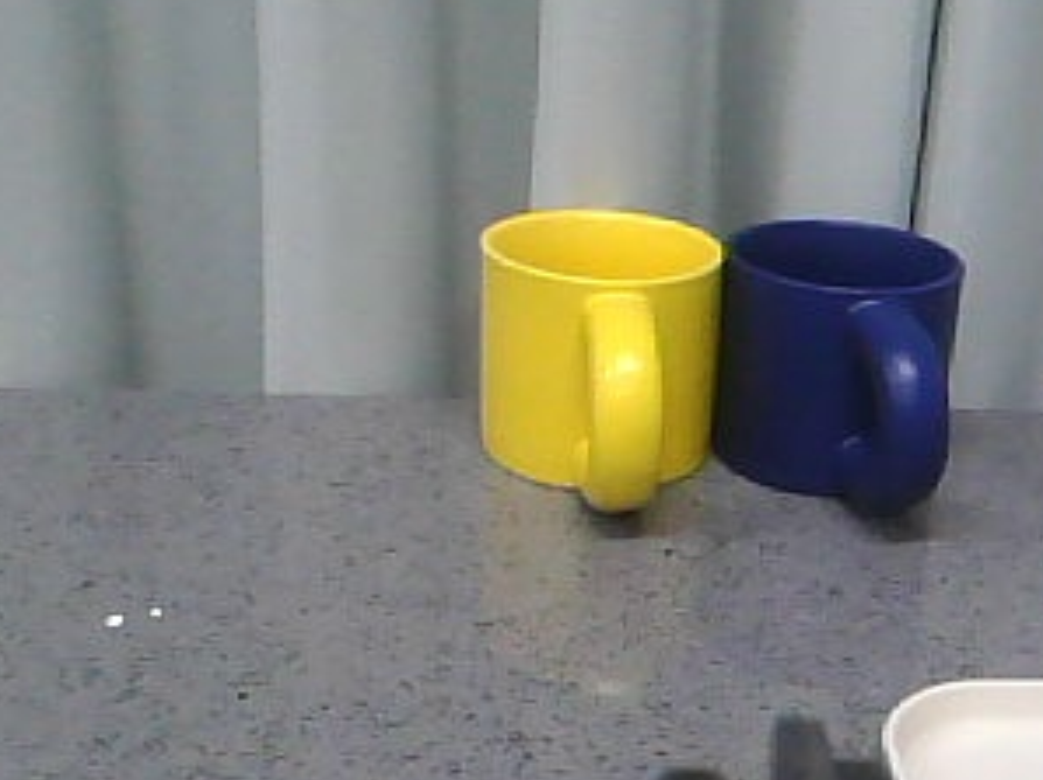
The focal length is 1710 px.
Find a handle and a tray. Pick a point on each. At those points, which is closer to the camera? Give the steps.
Handle: pixel (887, 463), depth ≈ 58.2 cm
Tray: pixel (1013, 774), depth ≈ 46.9 cm
Depths: 46.9 < 58.2
Closer to the camera: tray
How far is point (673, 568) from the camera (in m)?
0.569
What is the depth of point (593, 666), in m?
0.509
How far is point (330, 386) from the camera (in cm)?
68.8
